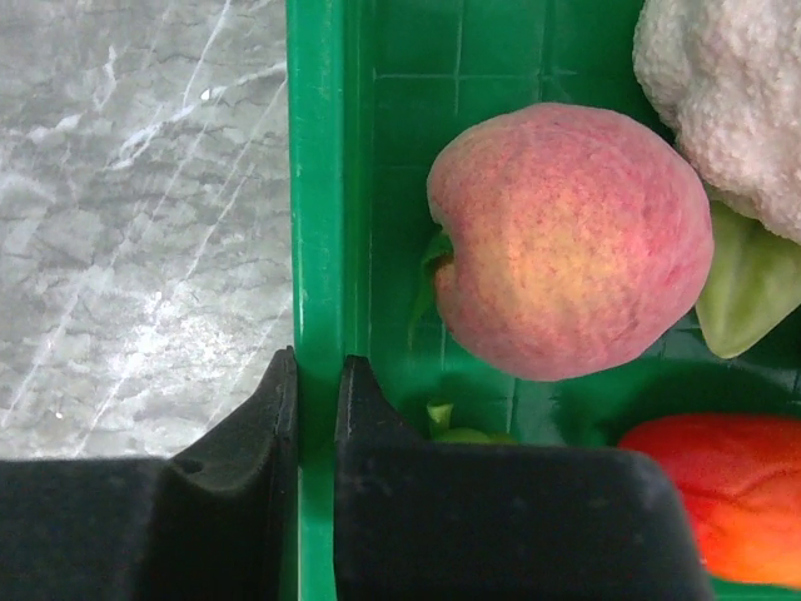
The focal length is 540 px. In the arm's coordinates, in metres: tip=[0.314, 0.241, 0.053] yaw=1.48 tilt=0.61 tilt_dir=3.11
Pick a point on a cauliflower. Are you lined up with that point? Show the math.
Cauliflower: pixel (775, 113)
Where the gripper would land, going straight down: (340, 318)
Offset right in the image ≈ 0.099 m
Offset up in the image ≈ 0.065 m
Image right, in the arm's axes = (cos(yaw), sin(yaw)) = (cos(1.48), sin(1.48)) = (0.091, 0.996)
Image up, in the arm's axes = (-sin(yaw), cos(yaw)) = (-0.996, 0.091)
Move = offset right × image right + offset up × image up = 0.099 × (0.091, 0.996) + 0.065 × (-0.996, 0.091) = (-0.056, 0.105) m
Target = tip + move = (0.314, 0.241) + (-0.056, 0.105) = (0.258, 0.346) m
Length of the move = √((-0.056)² + 0.105²) = 0.119 m
Lined up (within 0.02 m)? 0.119 ≥ 0.02, so no
